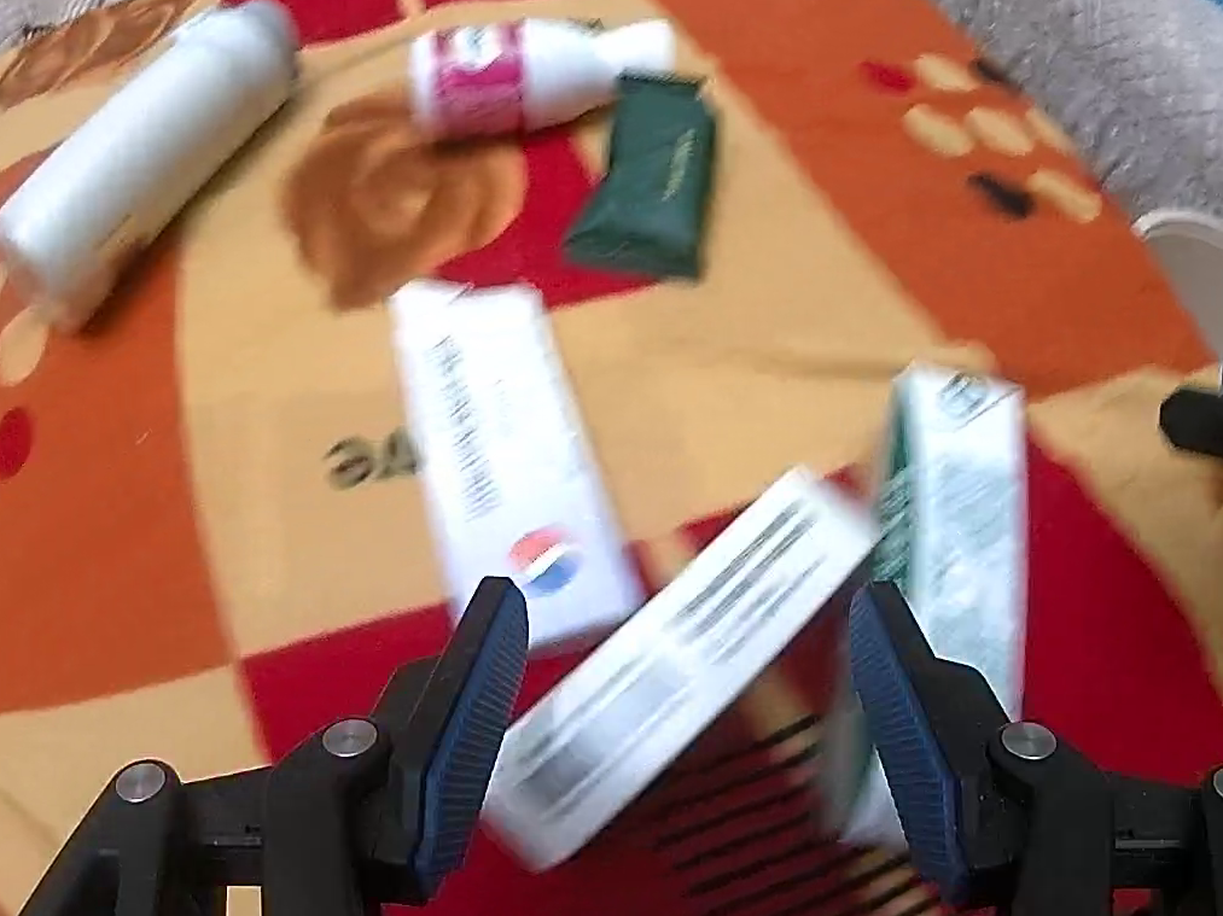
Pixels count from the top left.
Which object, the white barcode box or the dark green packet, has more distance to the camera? The dark green packet
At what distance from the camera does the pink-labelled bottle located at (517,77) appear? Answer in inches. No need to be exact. 11 inches
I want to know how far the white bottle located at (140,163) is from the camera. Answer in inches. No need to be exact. 9 inches
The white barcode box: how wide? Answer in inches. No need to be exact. 1 inch
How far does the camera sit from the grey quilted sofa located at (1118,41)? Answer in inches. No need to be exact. 32 inches
